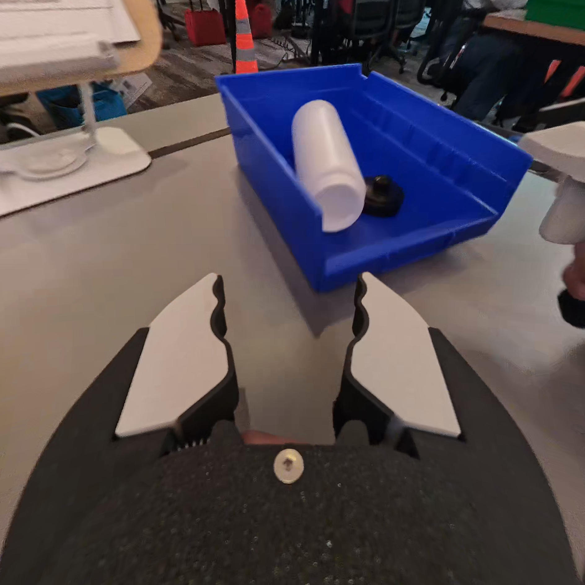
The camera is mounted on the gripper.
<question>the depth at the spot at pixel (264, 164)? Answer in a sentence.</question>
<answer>The photo places the spot at pixel (264, 164) at a depth of 24.8 centimeters.</answer>
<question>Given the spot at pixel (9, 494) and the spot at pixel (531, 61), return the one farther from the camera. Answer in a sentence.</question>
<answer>Between the spot at pixel (9, 494) and the spot at pixel (531, 61), the more distant from the lens is the spot at pixel (531, 61).</answer>
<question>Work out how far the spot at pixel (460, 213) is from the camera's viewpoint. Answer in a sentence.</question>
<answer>The estimated depth of the spot at pixel (460, 213) from the camera is 27.9 centimeters.</answer>
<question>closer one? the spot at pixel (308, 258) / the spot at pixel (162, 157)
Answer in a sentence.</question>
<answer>Of the spot at pixel (308, 258) and the spot at pixel (162, 157), the one in front from the camera's view is the spot at pixel (308, 258).</answer>
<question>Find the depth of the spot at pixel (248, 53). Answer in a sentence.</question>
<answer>The z-distance from the camera to the spot at pixel (248, 53) is 149.3 centimeters.</answer>
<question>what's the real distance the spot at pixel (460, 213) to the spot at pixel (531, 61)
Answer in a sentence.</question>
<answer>The direct distance between the spot at pixel (460, 213) and the spot at pixel (531, 61) works out to 183.5 centimeters.</answer>
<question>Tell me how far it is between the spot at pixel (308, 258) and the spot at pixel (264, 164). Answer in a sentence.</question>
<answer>From the spot at pixel (308, 258) to the spot at pixel (264, 164) it is 10.8 centimeters.</answer>
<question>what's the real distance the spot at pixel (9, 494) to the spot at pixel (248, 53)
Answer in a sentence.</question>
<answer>The spot at pixel (9, 494) and the spot at pixel (248, 53) are 205.5 centimeters apart.</answer>
